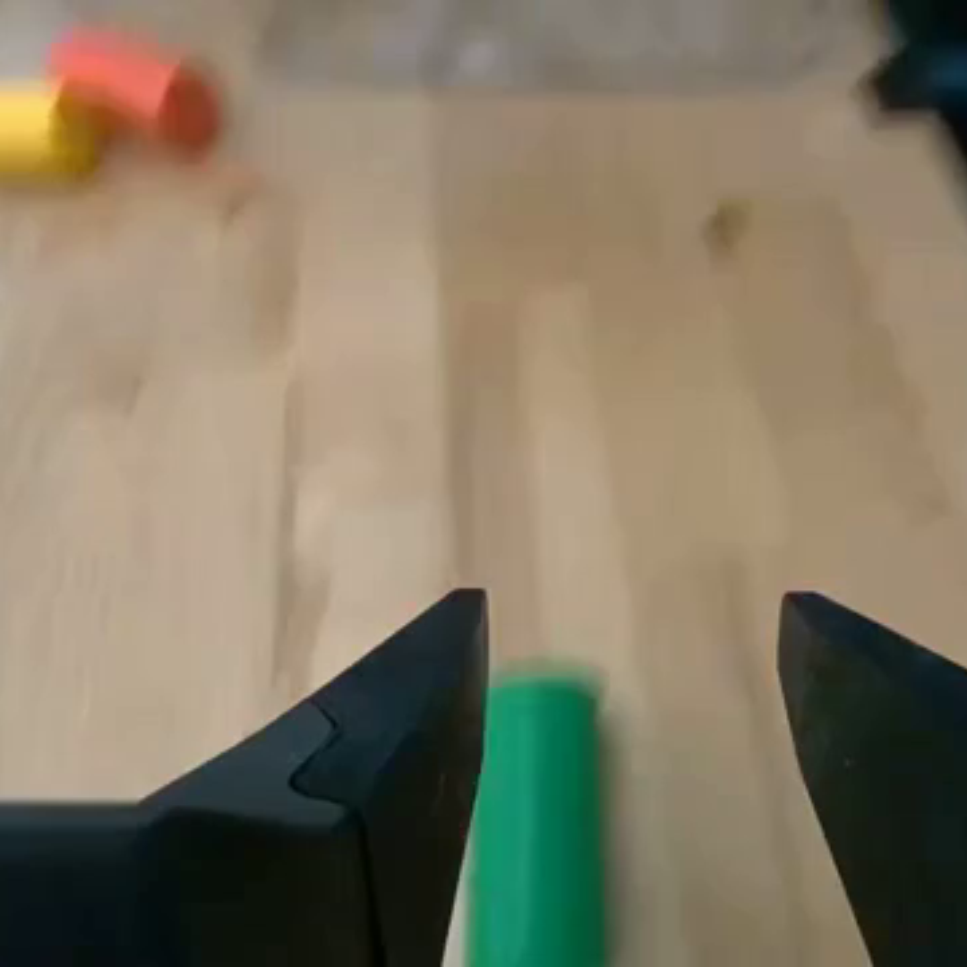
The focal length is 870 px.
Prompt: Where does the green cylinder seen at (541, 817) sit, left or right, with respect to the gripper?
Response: left

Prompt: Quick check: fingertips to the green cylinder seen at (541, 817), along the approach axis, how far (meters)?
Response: about 0.049 m

